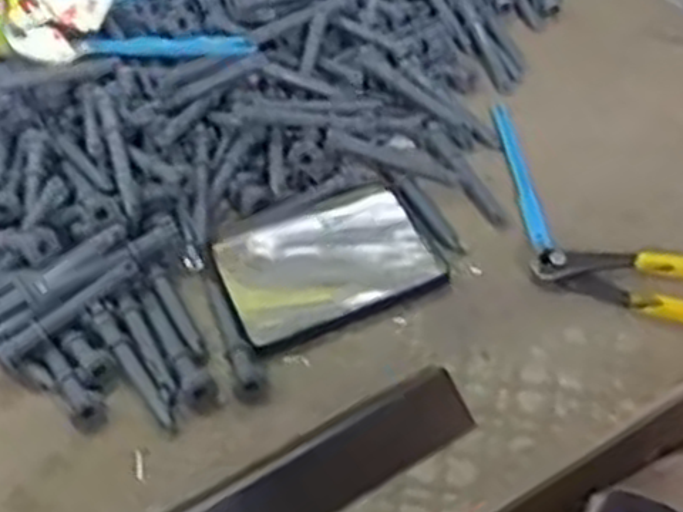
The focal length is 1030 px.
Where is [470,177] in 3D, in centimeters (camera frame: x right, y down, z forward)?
(8.4, -5.2, 67.2)

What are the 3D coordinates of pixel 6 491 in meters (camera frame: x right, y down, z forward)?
(-0.173, 0.122, 0.549)

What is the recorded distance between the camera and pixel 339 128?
0.68 meters

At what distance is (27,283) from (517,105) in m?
0.35

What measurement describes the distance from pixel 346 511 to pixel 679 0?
501mm

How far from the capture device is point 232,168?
677 millimetres

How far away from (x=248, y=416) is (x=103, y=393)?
3.31 inches

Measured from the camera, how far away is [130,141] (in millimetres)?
677

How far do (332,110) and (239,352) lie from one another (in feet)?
0.64

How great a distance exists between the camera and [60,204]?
25.96 inches

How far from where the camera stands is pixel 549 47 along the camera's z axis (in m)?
0.76

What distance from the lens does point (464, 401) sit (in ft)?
1.84

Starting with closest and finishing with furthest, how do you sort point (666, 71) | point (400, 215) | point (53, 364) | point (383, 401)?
1. point (383, 401)
2. point (53, 364)
3. point (400, 215)
4. point (666, 71)

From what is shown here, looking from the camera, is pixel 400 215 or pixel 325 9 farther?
pixel 325 9

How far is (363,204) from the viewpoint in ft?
2.20

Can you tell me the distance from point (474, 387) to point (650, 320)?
4.29 inches

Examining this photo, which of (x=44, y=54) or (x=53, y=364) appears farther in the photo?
(x=44, y=54)

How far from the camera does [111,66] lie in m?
0.71

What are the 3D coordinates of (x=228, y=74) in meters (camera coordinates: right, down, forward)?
(-0.076, -0.122, 0.699)

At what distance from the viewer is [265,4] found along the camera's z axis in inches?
29.37

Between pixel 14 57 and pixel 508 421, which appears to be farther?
pixel 14 57

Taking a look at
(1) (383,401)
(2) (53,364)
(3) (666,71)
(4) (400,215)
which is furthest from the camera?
(3) (666,71)

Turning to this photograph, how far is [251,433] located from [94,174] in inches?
8.26
